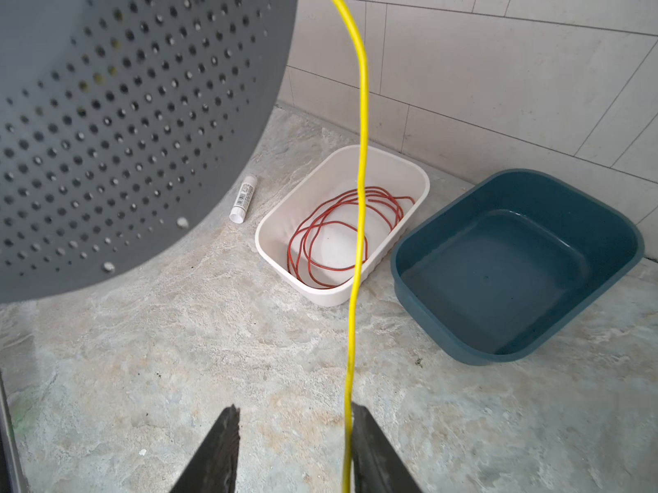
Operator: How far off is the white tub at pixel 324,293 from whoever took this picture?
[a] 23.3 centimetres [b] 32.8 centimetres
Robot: b
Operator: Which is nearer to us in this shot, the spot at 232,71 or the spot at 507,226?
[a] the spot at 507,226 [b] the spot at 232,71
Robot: b
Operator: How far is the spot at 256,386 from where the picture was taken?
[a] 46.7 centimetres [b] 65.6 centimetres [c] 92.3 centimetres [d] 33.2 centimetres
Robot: d
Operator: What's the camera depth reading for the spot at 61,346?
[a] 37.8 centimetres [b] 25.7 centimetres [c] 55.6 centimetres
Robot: a
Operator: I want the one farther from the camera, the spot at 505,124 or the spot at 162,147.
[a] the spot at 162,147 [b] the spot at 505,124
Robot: b
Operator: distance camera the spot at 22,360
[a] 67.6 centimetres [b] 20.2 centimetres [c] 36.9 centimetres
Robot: c
